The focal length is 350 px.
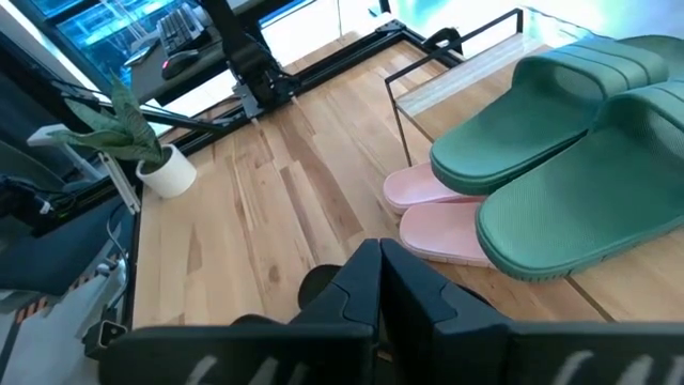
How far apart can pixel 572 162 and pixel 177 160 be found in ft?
2.25

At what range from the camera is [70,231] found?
1.24m

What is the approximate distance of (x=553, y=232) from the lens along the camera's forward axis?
9.80 inches

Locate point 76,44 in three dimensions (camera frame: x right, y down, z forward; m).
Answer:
(-2.233, -1.212, 2.808)

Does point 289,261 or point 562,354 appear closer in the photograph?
point 562,354

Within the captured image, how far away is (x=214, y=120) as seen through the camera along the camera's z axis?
32.95 inches

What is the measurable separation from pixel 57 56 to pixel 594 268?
3.62m

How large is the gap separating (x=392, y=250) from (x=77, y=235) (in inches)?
59.73

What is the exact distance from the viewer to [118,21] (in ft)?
9.31

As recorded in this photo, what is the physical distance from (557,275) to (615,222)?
56mm

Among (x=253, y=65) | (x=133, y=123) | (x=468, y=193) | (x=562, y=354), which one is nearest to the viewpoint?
(x=562, y=354)

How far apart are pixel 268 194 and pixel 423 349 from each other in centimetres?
60.3

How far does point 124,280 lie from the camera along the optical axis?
0.63m

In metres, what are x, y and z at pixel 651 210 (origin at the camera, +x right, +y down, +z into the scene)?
(0.199, 0.012, 0.224)

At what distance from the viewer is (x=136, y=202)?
746 mm

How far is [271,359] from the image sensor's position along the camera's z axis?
0.115 feet

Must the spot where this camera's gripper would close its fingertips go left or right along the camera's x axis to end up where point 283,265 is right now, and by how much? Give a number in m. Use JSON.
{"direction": "left", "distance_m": 0.109}

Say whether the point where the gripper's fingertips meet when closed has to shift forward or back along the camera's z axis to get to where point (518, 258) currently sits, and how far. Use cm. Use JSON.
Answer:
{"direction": "forward", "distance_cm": 13.0}

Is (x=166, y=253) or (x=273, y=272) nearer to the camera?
(x=273, y=272)

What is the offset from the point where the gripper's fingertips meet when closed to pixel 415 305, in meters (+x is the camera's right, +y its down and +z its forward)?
(0.003, 0.004, -0.042)

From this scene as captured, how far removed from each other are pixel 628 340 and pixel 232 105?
0.94 m

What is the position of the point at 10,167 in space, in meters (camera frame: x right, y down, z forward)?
(-1.459, -0.107, 1.478)

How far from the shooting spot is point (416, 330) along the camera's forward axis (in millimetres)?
67

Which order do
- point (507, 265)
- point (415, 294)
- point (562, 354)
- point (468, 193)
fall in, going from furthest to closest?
point (468, 193) > point (507, 265) > point (415, 294) > point (562, 354)

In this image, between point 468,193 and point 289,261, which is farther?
point 289,261

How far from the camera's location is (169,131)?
35.79 inches

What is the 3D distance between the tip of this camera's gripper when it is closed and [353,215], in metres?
0.44
